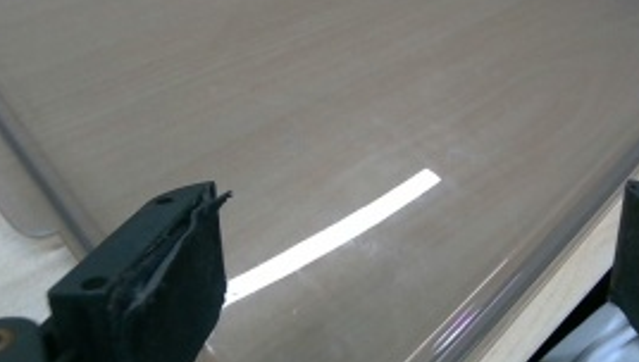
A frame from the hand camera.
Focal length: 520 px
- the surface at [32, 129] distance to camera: 16.6 cm
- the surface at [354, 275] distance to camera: 15.6 cm
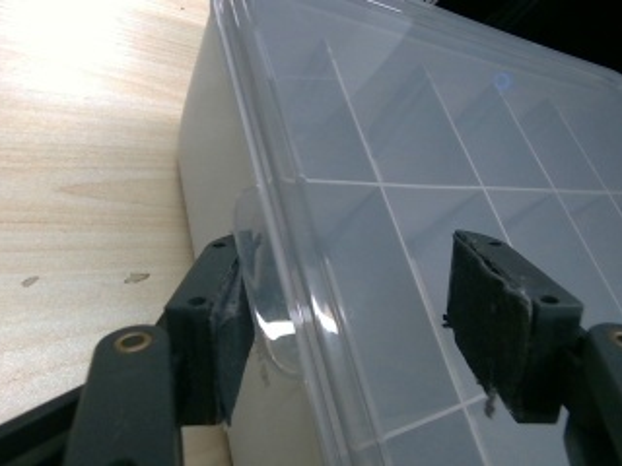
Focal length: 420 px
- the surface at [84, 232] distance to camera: 15.6 cm
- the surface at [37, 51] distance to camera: 18.2 cm
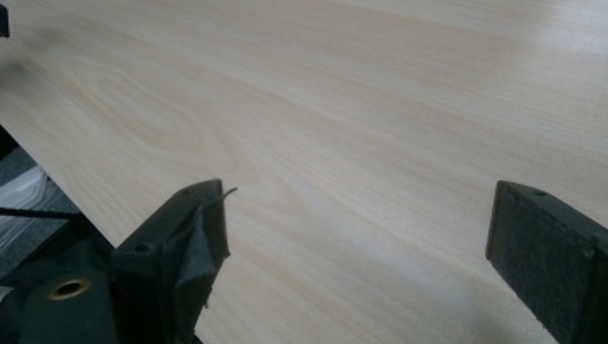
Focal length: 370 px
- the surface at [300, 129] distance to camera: 19.1 cm
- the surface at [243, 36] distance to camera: 25.4 cm
